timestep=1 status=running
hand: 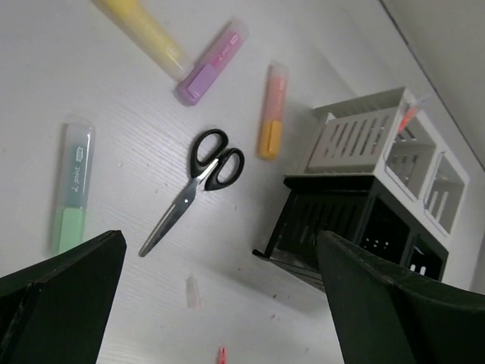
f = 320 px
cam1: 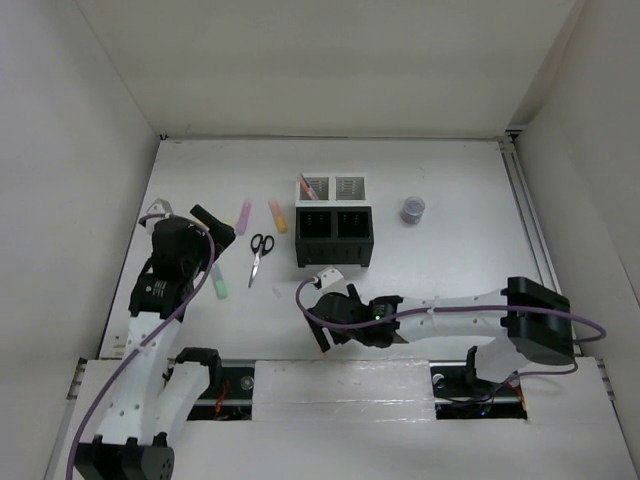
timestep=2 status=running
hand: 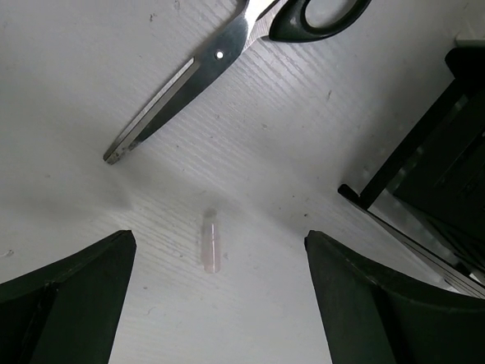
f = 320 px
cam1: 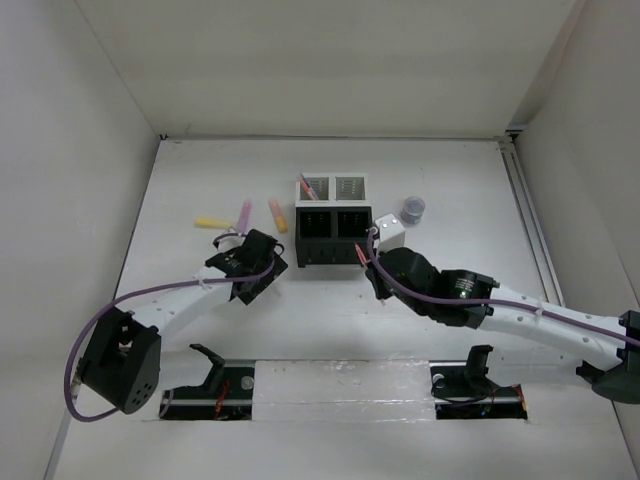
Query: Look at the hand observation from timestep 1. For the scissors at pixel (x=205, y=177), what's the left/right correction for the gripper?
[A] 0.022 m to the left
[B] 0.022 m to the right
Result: A
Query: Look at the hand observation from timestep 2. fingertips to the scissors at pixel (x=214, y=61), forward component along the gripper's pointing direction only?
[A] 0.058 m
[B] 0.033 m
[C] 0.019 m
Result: A
